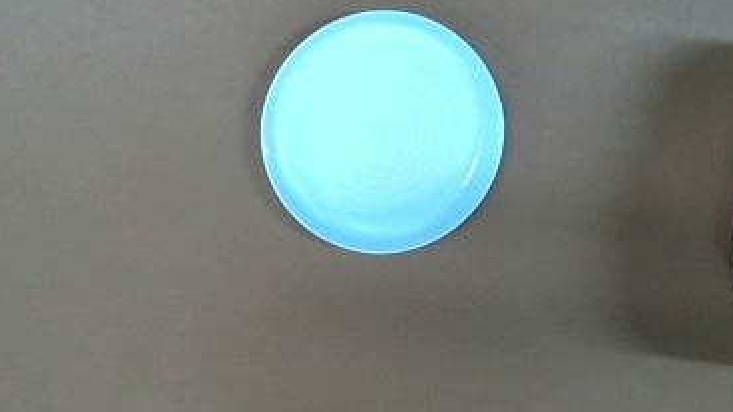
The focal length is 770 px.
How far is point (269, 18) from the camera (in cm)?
59.2
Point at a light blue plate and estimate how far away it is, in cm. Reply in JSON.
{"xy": [385, 122], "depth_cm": 59.7}
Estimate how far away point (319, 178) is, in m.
0.603
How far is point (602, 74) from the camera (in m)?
0.601
